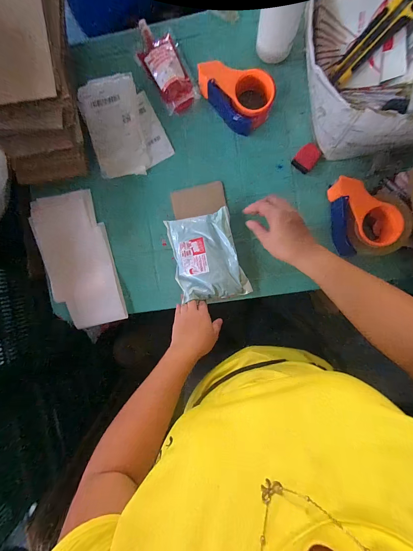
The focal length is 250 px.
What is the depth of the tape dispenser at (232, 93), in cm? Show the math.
Edges: (198, 88), (275, 88)
True span ≈ 15.6 cm
Span in pixels = 275 − 198 = 77 px
Depth = focal length × true span ÷ span in pixels = 250 × 15.6 ÷ 77 = 50.6 cm
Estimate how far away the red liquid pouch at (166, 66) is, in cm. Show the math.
Edges: (140, 20), (185, 110)
True span ≈ 21.1 cm
Span in pixels = √((185 − 140)² + (110 − 20)²) = 101 px
Depth = focal length × true span ÷ span in pixels = 250 × 21.1 ÷ 101 = 52.2 cm
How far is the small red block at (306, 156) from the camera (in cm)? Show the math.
Edges: (316, 145), (295, 169)
True span ≈ 6.5 cm
Span in pixels = √((316 − 295)² + (169 − 145)²) = 32 px
Depth = focal length × true span ÷ span in pixels = 250 × 6.5 ÷ 32 = 50.8 cm
